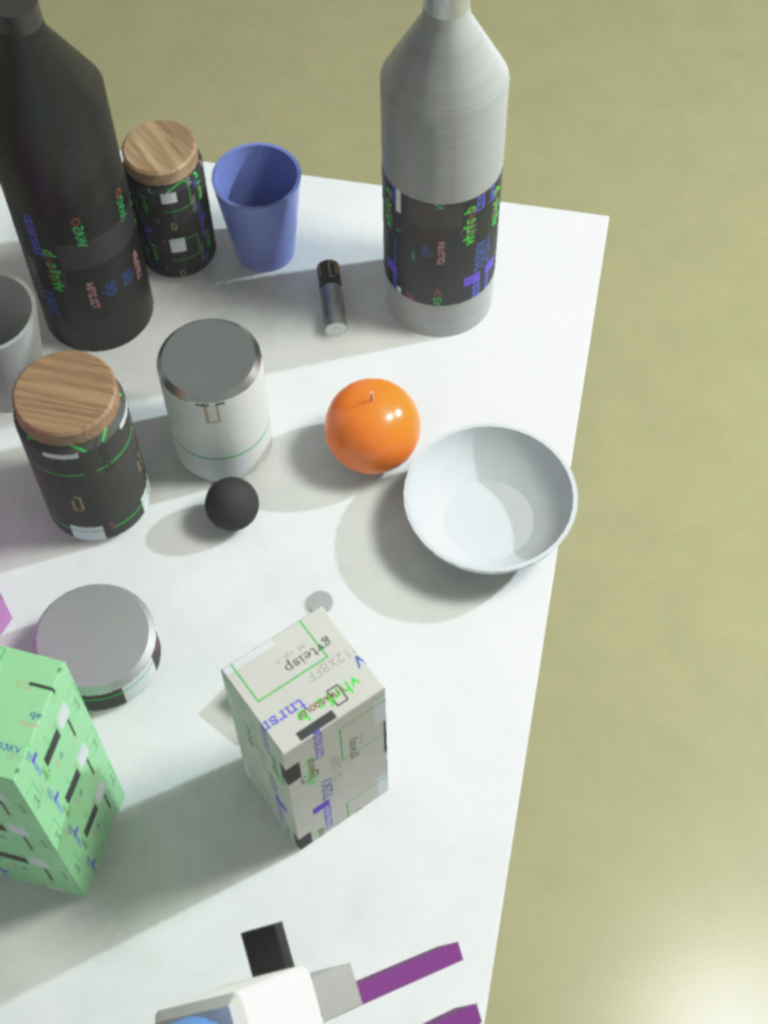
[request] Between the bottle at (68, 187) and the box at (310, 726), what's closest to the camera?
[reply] The box.
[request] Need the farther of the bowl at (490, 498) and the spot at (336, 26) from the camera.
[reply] The spot at (336, 26).
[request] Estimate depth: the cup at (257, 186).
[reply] 48.9 inches.
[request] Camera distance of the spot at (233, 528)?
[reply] 43.7 inches.
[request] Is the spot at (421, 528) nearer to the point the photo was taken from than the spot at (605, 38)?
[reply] Yes.
